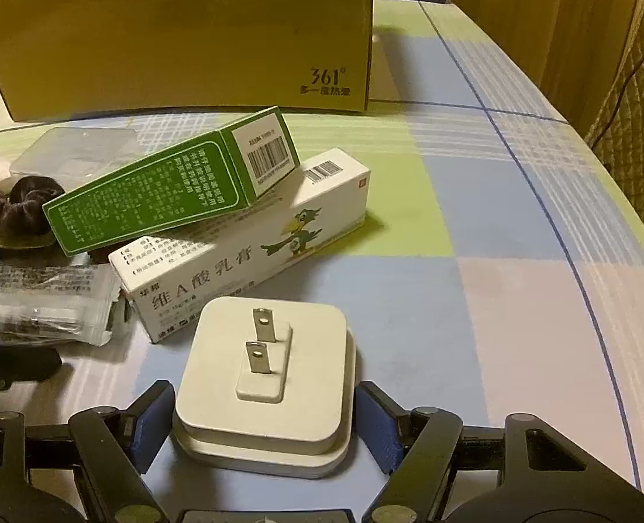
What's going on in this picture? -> A black gripper with blue pads is positioned around a whitish two-prong plug adapter on a pastel checked cloth, near a green carton, a white carton, and a large brownish box.
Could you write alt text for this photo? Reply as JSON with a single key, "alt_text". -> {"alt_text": "A robot gripper around a pale plug adapter on a checked tablecloth, with small cartons and a large box behind it."}
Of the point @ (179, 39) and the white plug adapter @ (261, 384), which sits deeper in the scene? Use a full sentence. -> As for the point @ (179, 39) and the white plug adapter @ (261, 384), the farther away is the point @ (179, 39).
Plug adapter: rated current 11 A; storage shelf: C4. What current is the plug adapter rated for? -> 11 A
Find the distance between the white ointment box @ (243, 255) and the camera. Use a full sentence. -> From the lens, the white ointment box @ (243, 255) is about 18.8 centimetres away.
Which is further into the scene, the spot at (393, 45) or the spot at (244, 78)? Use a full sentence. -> Seen from the camera, of the spot at (393, 45) and the spot at (244, 78) the further one is the spot at (393, 45).
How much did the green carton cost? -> The photo doesn't show its price.
